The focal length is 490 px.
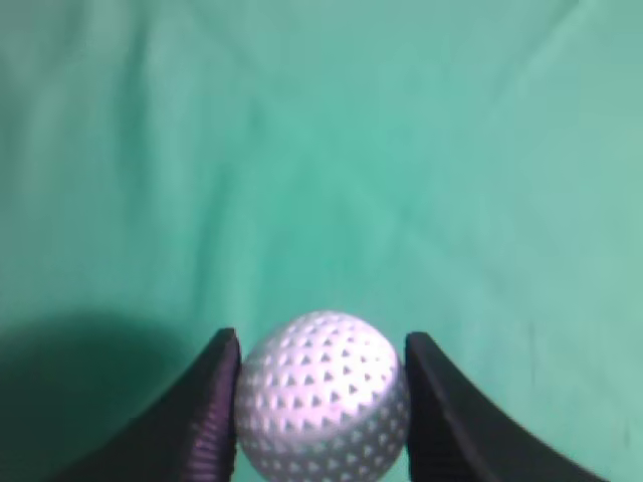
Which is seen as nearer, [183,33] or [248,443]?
[248,443]

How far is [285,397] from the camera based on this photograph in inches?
3.76

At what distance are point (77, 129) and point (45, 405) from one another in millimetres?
132

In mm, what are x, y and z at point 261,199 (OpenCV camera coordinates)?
(-31, -12, 243)

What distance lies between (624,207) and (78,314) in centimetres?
26.3

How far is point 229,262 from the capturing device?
23.8 centimetres

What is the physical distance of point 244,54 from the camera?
9.94 inches

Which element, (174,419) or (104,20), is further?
(104,20)

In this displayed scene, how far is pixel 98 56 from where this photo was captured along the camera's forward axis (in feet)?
0.821

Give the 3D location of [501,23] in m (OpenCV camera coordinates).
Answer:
(0.089, -0.100, 0.249)

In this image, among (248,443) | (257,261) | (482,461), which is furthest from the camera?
(257,261)

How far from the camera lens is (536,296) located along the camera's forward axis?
23.2 centimetres

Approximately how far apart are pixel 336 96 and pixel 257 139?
0.147 ft

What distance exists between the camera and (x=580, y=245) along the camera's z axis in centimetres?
23.4

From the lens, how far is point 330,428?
3.65 inches

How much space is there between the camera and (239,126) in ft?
0.812

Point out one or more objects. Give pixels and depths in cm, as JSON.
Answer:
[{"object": "small white dimpled ball", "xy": [322, 394], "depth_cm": 9.5}]

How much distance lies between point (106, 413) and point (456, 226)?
0.610ft
